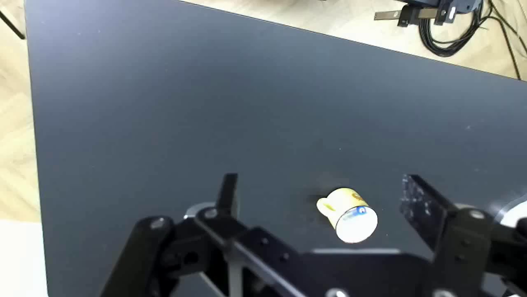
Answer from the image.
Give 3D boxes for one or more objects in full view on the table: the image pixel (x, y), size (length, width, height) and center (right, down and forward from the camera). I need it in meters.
yellow mug: [353, 220]; [0.093, 0.081, 0.092]; [0.186, 0.143, 0.672] m

